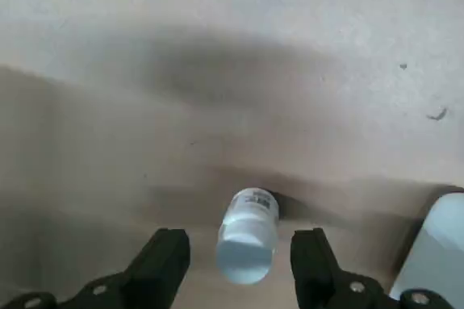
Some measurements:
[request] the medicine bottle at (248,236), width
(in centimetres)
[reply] 3 cm
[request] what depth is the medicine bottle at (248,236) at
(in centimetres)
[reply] 15 cm
